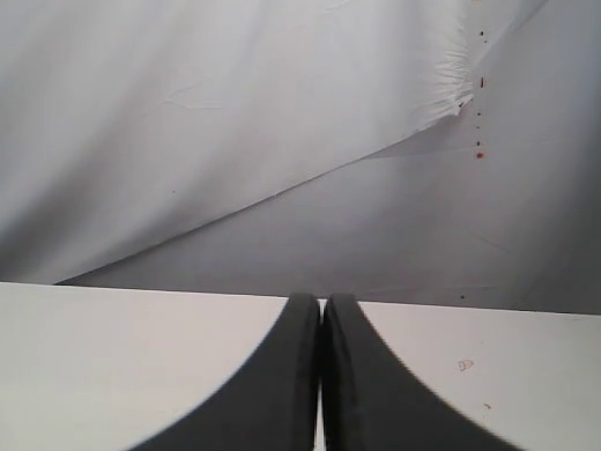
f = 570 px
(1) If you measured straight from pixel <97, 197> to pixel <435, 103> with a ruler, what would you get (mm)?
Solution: Roughly 484 millimeters in a straight line.
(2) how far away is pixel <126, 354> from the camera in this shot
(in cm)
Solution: Maybe 59.5 centimeters.
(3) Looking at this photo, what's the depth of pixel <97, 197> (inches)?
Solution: It's roughly 32.1 inches from the lens.
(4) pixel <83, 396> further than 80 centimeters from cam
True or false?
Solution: False.
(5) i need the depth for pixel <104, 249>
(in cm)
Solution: Around 84.4 centimeters.
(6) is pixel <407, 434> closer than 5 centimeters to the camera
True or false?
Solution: False.
